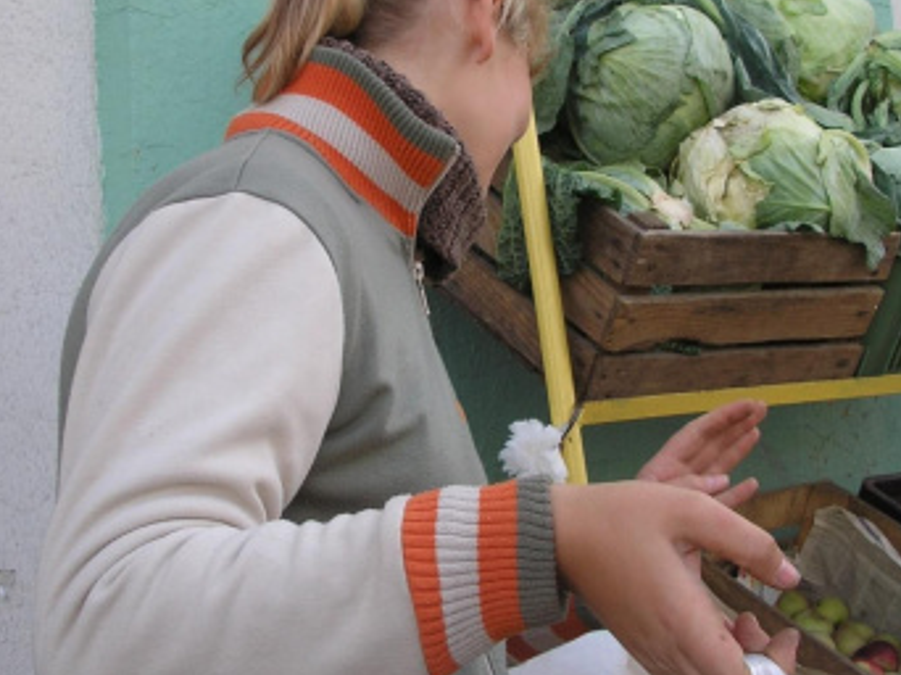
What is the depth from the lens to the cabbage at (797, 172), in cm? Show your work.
Opposite edges: (675, 157), (895, 215)
Physical size across the view: about 38.5 cm
Size in the image = sqrt((895 - 675)^2 + (215 - 157)^2) = 228 px
Focal length: about 1240 px
Distance from the camera = focal length * physical size / size in the image = 1240 * 38.5 / 228 = 209.4 cm
